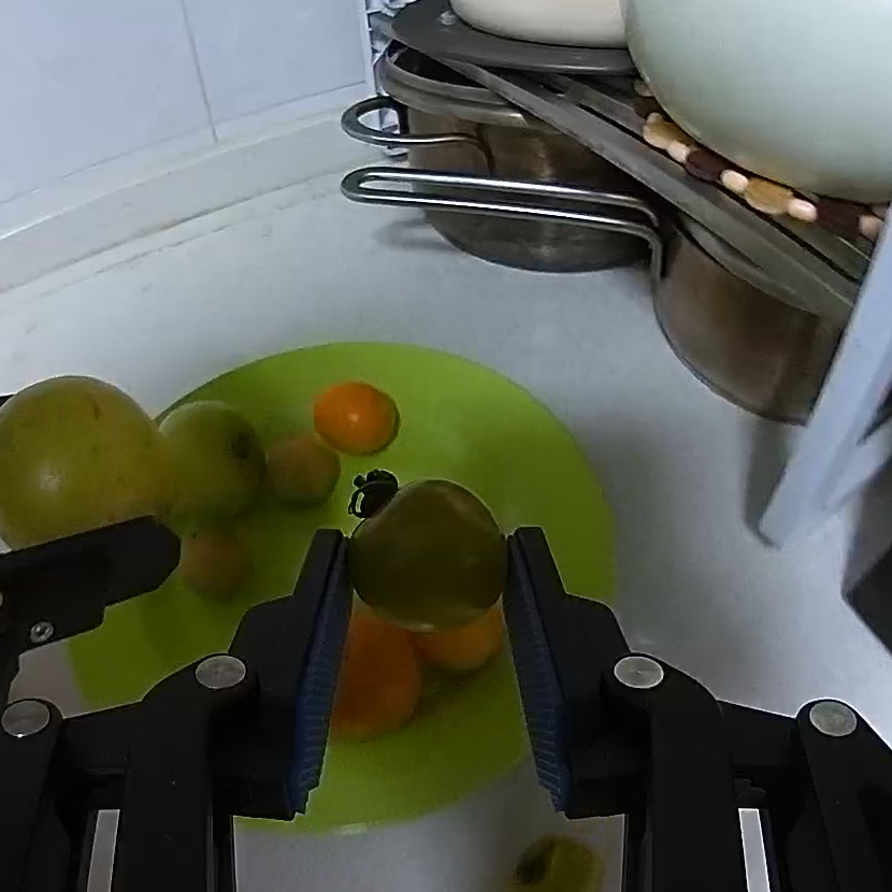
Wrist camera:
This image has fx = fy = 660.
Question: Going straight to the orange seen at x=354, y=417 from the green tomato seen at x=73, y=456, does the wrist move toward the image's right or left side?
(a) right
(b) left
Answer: a

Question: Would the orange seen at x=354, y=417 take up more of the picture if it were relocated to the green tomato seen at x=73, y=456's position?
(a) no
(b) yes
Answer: b

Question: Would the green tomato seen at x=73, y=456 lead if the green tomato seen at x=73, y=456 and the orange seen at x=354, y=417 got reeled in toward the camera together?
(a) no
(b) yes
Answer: b

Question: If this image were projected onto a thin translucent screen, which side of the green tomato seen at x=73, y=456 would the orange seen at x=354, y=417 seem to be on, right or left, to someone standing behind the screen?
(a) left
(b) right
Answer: a

